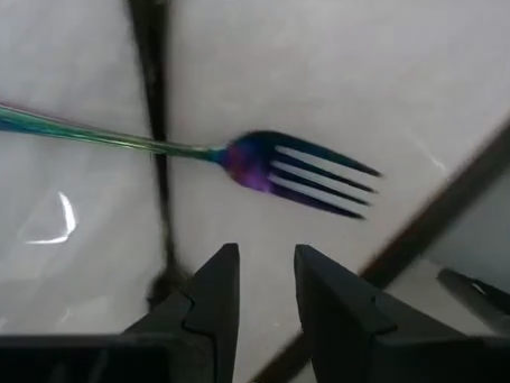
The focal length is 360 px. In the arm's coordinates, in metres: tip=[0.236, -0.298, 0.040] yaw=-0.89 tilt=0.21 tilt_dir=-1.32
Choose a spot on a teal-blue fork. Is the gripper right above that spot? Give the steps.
Teal-blue fork: pixel (299, 175)
Going straight down, the gripper lands at: (240, 199)
Offset right in the image ≈ 0.025 m
Offset up in the image ≈ 0.010 m
Image right, in the arm's axes = (cos(yaw), sin(yaw)) = (cos(-0.89), sin(-0.89)) = (0.629, -0.777)
Image up, in the arm's axes = (-sin(yaw), cos(yaw)) = (0.777, 0.629)
Move = offset right * image right + offset up * image up = 0.025 * (0.629, -0.777) + 0.010 * (0.777, 0.629) = (0.023, -0.013) m
Goal = tip + move = (0.236, -0.298) + (0.023, -0.013) = (0.259, -0.311) m
Length of the move = sqrt(0.023^2 + (-0.013)^2) = 0.026 m
Lined up (within 0.02 m)? 0.026 >= 0.02, so no
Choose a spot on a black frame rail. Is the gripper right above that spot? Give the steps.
Black frame rail: pixel (155, 100)
Going straight down, the gripper lands at: (240, 199)
Offset right in the image ≈ -0.030 m
Offset up in the image ≈ 0.041 m
Image right, in the arm's axes = (cos(yaw), sin(yaw)) = (cos(-0.89), sin(-0.89)) = (0.629, -0.777)
Image up, in the arm's axes = (-sin(yaw), cos(yaw)) = (0.777, 0.629)
Move = offset right * image right + offset up * image up = -0.030 * (0.629, -0.777) + 0.041 * (0.777, 0.629) = (0.013, 0.049) m
Goal = tip + move = (0.236, -0.298) + (0.013, 0.049) = (0.249, -0.249) m
Length of the move = sqrt(0.013^2 + 0.049^2) = 0.051 m
Lined up (within 0.02 m)? 0.051 >= 0.02, so no
